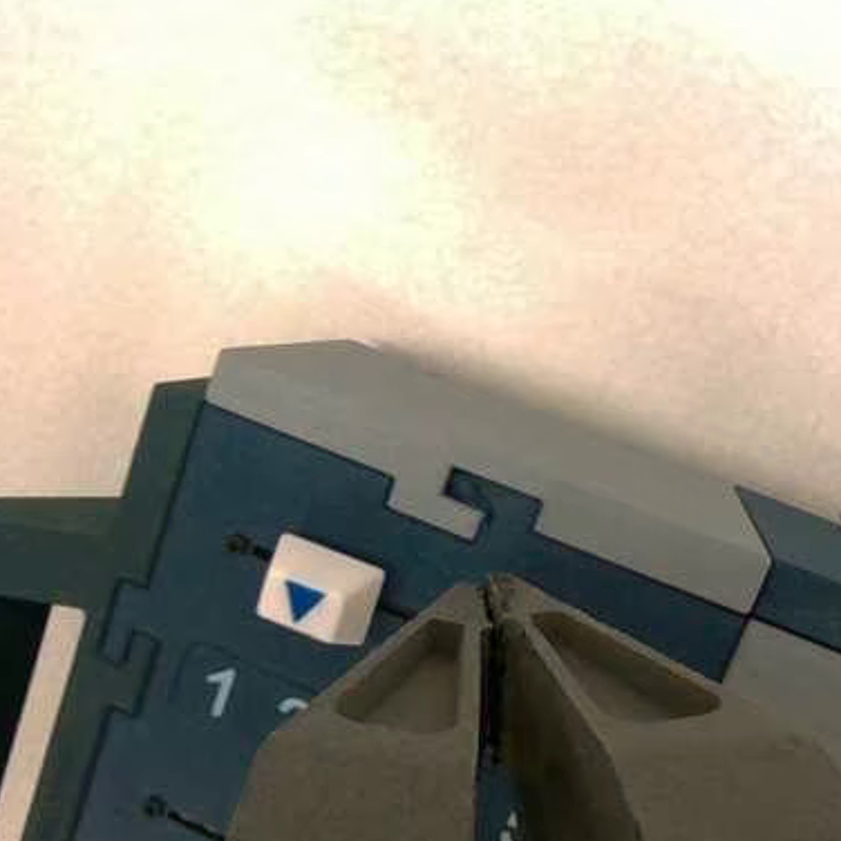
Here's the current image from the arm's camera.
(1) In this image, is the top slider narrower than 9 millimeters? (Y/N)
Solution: N
